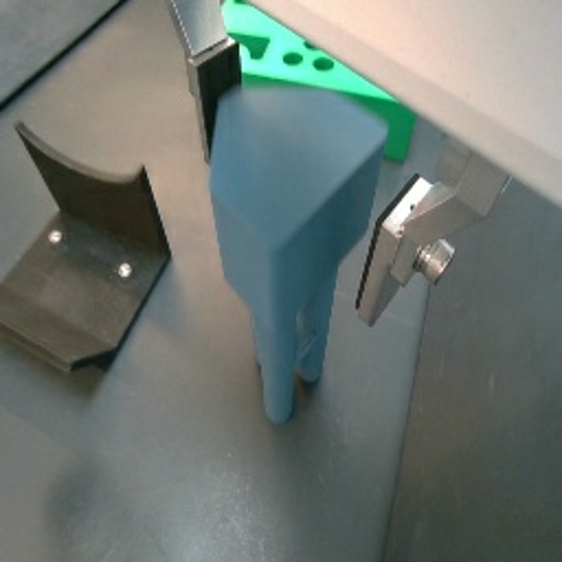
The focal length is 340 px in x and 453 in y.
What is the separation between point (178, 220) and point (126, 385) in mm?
122

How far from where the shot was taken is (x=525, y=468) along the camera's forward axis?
6.23 inches

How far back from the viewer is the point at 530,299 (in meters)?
0.197

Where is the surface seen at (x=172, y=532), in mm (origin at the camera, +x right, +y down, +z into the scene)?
(-61, 113, 203)

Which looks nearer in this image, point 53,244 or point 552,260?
point 552,260

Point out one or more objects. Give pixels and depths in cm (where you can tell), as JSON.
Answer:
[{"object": "dark fixture", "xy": [77, 264], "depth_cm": 28.8}, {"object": "green board", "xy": [306, 80]}]

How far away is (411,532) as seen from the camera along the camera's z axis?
183 millimetres

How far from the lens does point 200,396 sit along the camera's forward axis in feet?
0.789

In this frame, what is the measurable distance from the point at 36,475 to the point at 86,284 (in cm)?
10.9

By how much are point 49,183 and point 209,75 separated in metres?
0.225

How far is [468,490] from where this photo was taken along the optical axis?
0.563ft

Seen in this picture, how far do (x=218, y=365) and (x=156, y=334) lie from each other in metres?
0.053

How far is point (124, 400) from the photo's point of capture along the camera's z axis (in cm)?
24.0

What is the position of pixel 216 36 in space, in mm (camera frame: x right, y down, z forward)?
(-25, -79, 146)

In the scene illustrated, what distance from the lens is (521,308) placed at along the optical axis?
0.199 m

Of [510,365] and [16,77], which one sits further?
[16,77]

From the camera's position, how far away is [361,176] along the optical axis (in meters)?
0.125

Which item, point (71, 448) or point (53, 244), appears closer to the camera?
point (71, 448)
